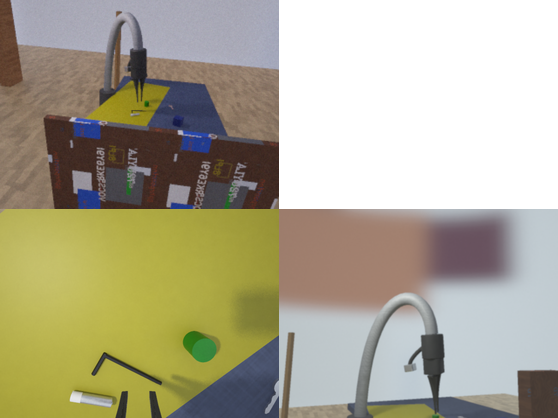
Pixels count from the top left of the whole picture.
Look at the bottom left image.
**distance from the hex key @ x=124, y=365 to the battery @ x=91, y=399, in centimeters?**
5.0 centimeters

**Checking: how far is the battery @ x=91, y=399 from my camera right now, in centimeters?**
18.0 centimeters

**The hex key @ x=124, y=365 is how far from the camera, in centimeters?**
18.3 centimeters

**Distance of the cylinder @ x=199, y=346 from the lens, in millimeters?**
162 millimeters

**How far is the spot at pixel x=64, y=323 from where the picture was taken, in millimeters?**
173 millimeters

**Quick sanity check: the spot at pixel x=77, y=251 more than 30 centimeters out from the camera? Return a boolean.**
false

